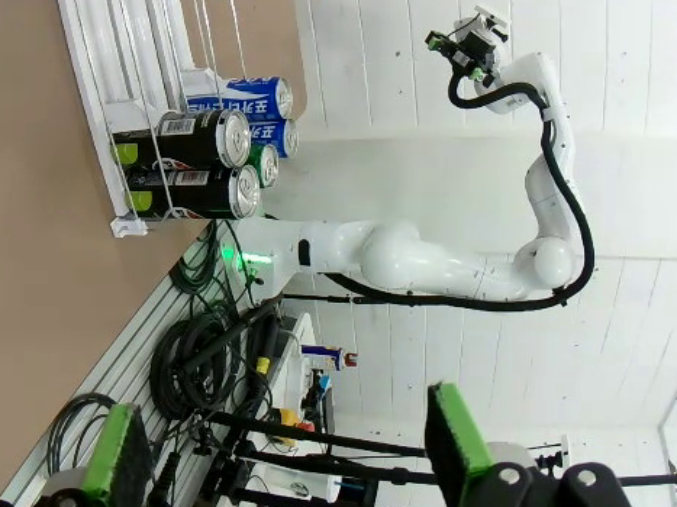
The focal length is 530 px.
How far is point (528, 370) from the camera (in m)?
2.520
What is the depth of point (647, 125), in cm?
174.2
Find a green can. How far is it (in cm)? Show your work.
Position in the image: (263, 157)
Endpoints: (262, 146), (266, 188)
Size in pixels = √((266 − 262)² + (188 − 146)²) = 42 px
Real size ≈ 4.7 cm
Distance = focal length × real size ÷ size in pixels = 530 × 4.7 ÷ 42 = 59.3 cm
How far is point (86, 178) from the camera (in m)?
0.493
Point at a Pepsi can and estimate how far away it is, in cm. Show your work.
Position in the image: (263, 99)
Endpoints: (187, 99), (292, 99)
Size in pixels = 292 − 187 = 105 px
Real size ≈ 13.0 cm
Distance = focal length × real size ÷ size in pixels = 530 × 13.0 ÷ 105 = 65.6 cm
